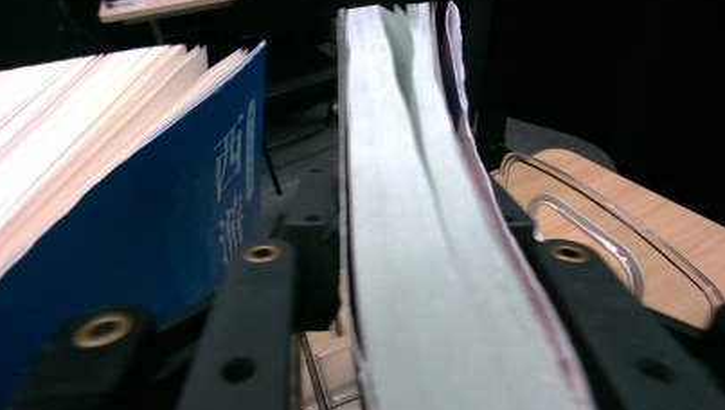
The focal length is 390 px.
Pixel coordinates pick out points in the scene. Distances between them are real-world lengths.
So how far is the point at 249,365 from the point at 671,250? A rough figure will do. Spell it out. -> Forty-three centimetres.
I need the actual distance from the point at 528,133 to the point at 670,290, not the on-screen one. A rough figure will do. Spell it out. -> One hundred twenty-six centimetres.
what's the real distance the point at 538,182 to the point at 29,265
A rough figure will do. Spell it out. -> Forty-seven centimetres.
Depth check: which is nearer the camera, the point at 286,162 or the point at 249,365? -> The point at 249,365.
